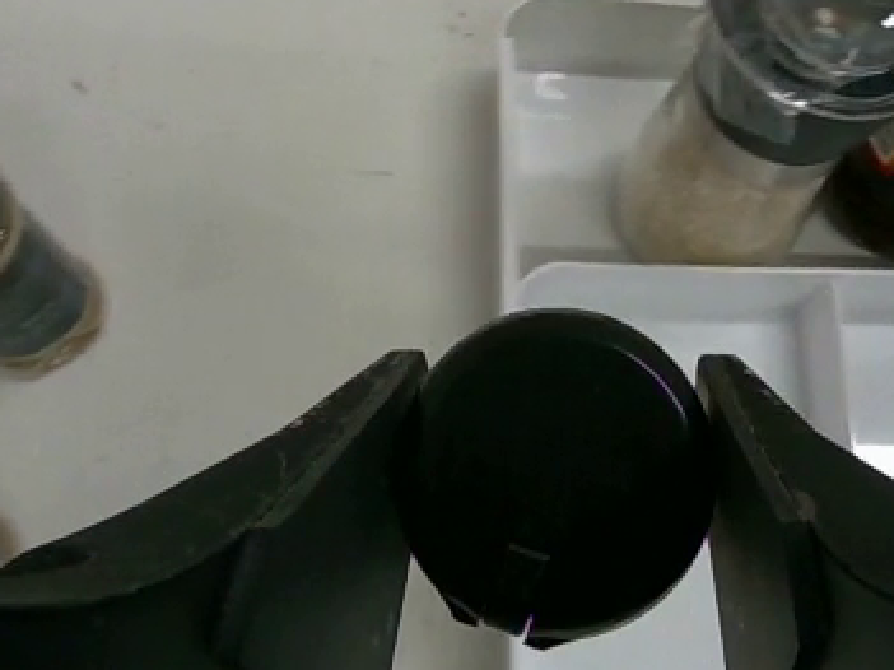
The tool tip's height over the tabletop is 6.7 inches.
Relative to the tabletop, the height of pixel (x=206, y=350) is 0.0 inches.
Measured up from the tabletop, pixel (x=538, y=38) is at 0.9 inches.
